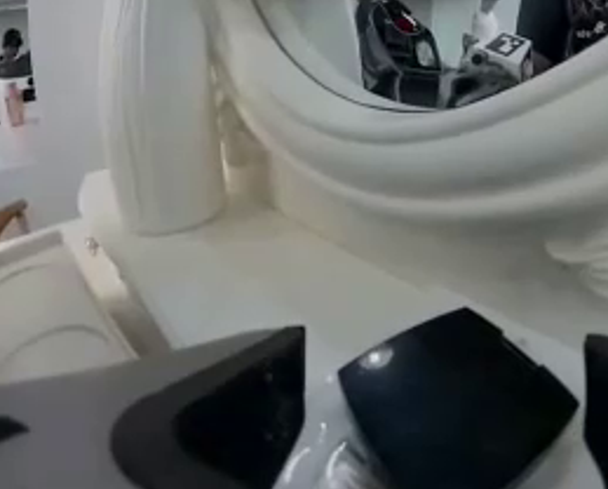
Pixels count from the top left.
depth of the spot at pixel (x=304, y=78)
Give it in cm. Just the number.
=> 23.2
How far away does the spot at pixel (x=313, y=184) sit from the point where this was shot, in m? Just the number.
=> 0.237
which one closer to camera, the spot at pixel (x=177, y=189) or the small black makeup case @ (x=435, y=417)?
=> small black makeup case @ (x=435, y=417)
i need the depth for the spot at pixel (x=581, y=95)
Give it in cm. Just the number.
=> 7.6
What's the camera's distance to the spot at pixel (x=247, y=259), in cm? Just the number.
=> 25.5
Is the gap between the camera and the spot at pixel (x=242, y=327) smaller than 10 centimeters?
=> no
